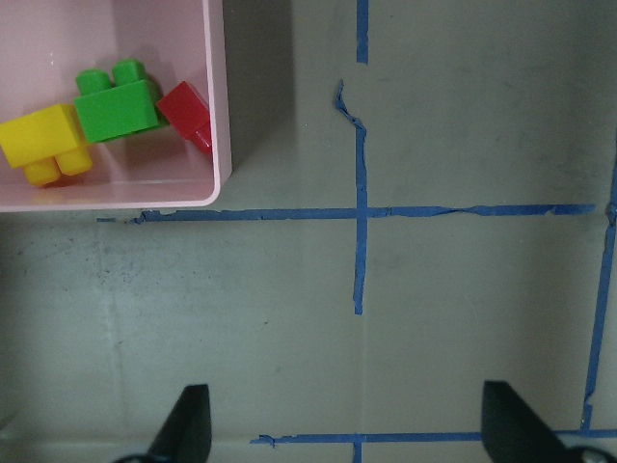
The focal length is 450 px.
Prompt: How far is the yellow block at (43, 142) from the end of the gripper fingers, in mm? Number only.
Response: 350

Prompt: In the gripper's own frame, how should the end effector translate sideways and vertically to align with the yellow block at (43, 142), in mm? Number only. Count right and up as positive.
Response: -239, 108

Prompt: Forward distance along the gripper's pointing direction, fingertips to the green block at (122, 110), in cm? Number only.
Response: 22.8

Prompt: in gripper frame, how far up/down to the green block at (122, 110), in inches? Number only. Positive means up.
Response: 5.3

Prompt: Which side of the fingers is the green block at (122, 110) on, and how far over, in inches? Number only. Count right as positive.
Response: -6.6

